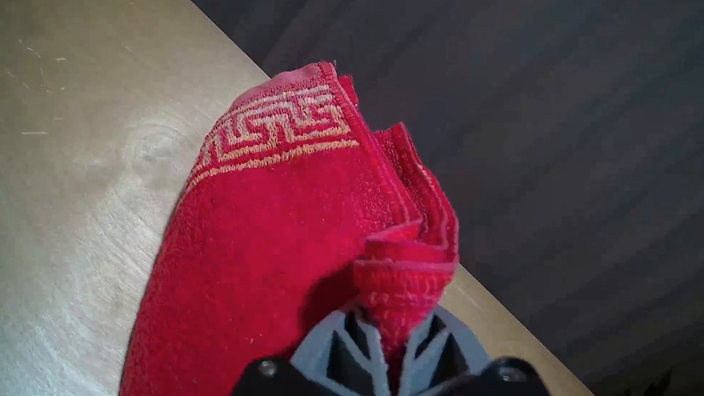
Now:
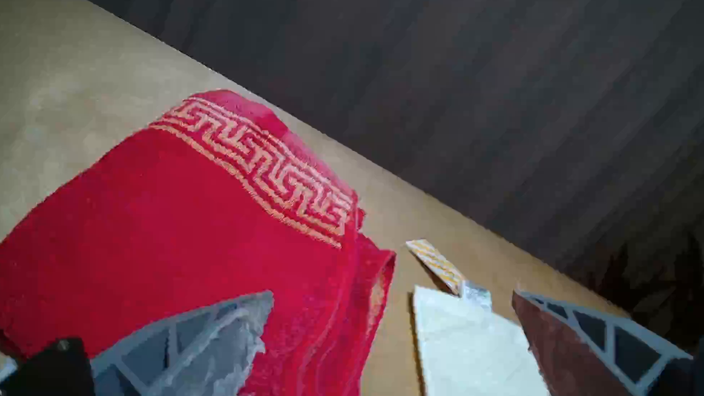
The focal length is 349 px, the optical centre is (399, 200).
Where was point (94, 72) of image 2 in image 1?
[203, 121]
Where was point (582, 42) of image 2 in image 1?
[679, 160]
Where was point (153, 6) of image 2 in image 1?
[268, 25]
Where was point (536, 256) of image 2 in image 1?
[576, 360]
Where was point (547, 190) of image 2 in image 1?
[606, 298]
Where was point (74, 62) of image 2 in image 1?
[183, 103]
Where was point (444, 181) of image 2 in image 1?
[502, 261]
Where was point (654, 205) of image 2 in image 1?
out of view
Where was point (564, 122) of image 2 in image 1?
[642, 235]
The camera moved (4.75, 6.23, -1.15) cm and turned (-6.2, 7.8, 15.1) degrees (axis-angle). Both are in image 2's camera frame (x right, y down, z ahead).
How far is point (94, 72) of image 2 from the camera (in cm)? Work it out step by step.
Same point in image 1: (203, 121)
Lens distortion: too large to triangulate
Depth: about 24.5 cm
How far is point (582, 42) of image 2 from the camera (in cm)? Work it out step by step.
Same point in image 1: (679, 160)
Lens distortion: too large to triangulate
Depth: about 88.0 cm
